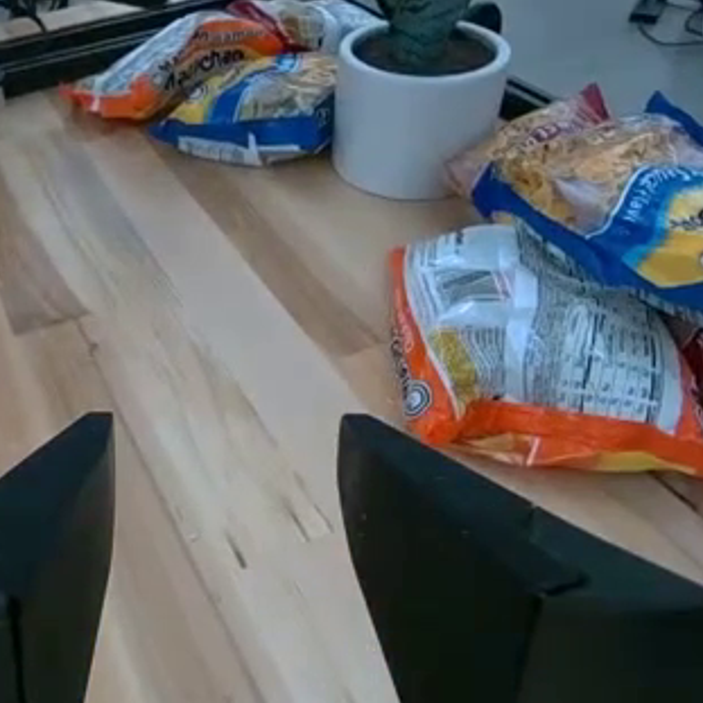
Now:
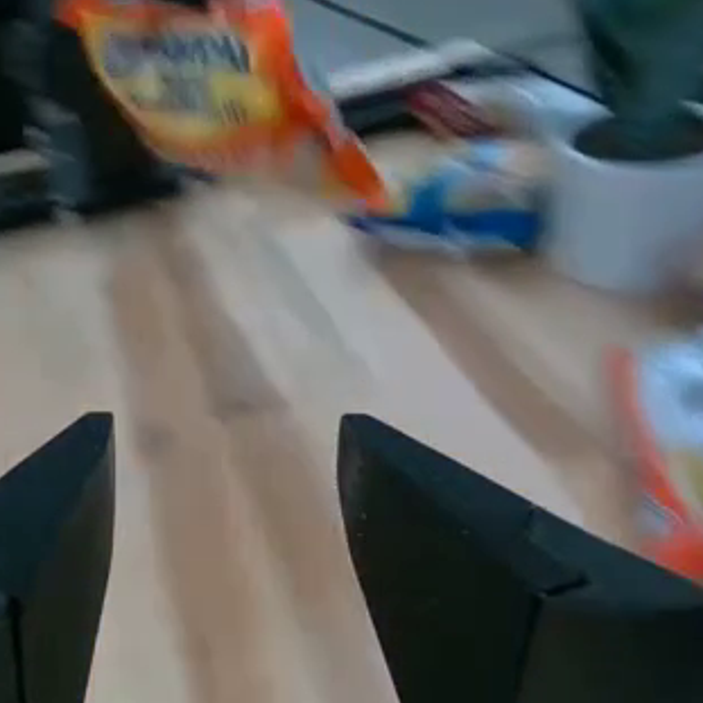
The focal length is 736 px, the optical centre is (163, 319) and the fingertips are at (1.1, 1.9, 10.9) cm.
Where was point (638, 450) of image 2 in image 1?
[407, 340]
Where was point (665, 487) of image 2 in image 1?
[428, 371]
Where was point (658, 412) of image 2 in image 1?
[423, 303]
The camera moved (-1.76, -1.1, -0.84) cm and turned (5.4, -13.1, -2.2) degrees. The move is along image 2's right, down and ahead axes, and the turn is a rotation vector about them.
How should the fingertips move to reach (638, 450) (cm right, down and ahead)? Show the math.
Same point in image 1: (407, 340)
Lens distortion: small, but the point shifts too little to triangulate reliably
Depth by eye: about 29.3 cm
Right of the camera: about 19.1 cm
Down from the camera: about 5.3 cm
From the fingertips = (right, down, depth) - fingertips = (19.1, 5.3, 29.3) - (1.1, 1.9, 10.9) = (18.0, 3.4, 18.4) cm
Would closing now pinch that exact spot? no
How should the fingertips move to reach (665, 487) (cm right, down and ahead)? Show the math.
Same point in image 1: (428, 371)
Lens distortion: small, but the point shifts too little to triangulate reliably
Depth by eye: about 27.0 cm
Right of the camera: about 18.7 cm
Down from the camera: about 6.2 cm
From the fingertips = (right, down, depth) - fingertips = (18.7, 6.2, 27.0) - (1.1, 1.9, 10.9) = (17.6, 4.3, 16.1) cm
Would closing now pinch that exact spot? no
